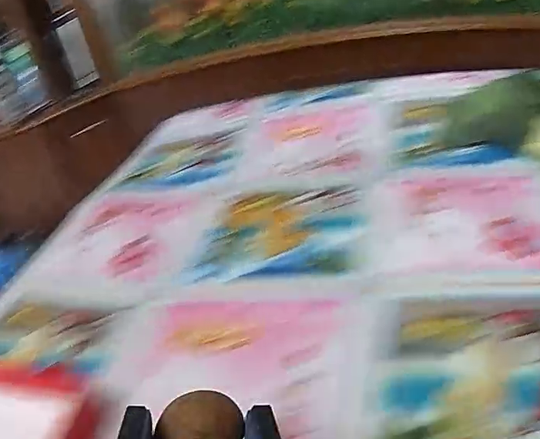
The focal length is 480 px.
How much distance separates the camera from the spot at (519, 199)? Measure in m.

About 0.324 m.

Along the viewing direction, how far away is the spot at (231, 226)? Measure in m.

Its depth is about 0.381 m.

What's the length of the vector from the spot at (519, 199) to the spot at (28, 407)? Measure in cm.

roughly 36.5 cm

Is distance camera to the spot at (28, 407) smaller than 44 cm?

Yes

